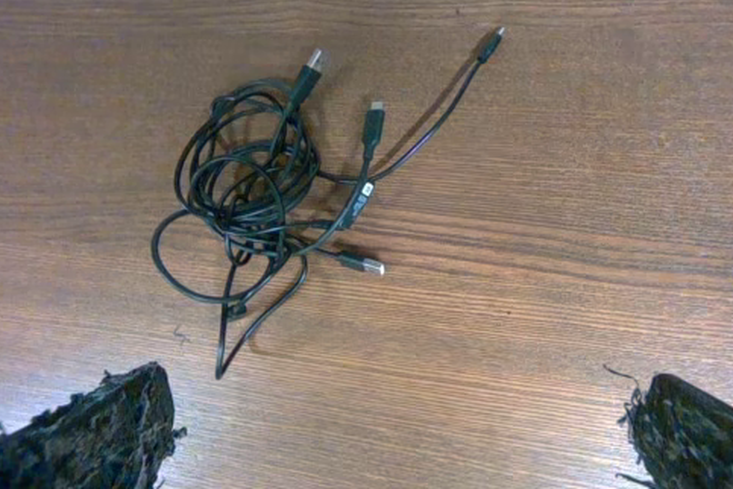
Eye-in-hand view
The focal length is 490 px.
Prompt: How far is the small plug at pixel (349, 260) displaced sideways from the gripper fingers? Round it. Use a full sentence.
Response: To line the gripper up with the small plug at pixel (349, 260), it needs to move 0.04m to the left.

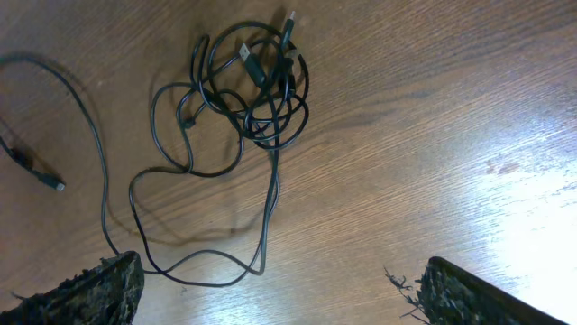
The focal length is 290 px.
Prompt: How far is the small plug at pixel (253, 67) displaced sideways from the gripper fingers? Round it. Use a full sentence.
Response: To line the gripper up with the small plug at pixel (253, 67), it needs to move 0.03m to the left.

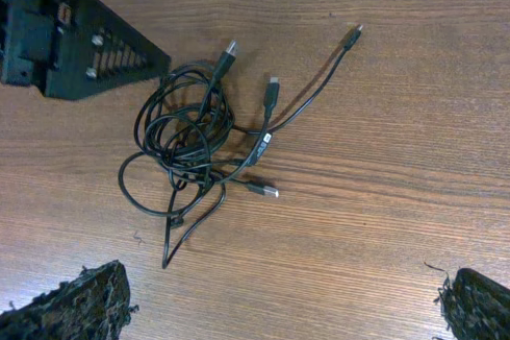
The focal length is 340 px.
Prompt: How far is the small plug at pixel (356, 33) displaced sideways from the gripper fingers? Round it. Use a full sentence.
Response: To line the gripper up with the small plug at pixel (356, 33), it needs to move 0.06m to the right.

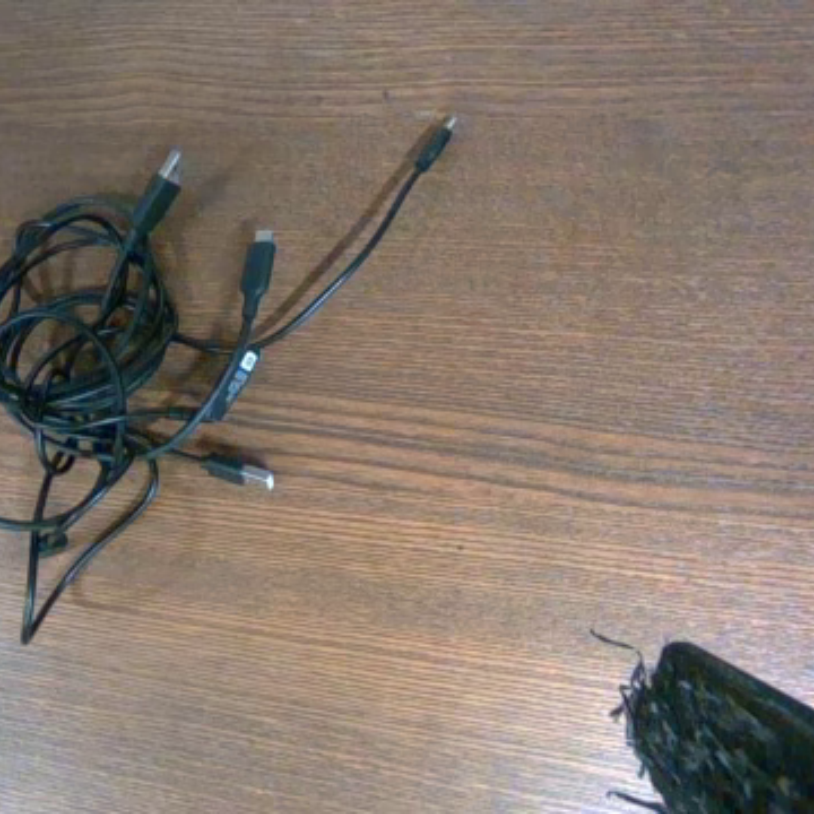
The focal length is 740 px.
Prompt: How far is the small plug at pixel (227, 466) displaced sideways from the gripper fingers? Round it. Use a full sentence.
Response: To line the gripper up with the small plug at pixel (227, 466), it needs to move 0.03m to the left.

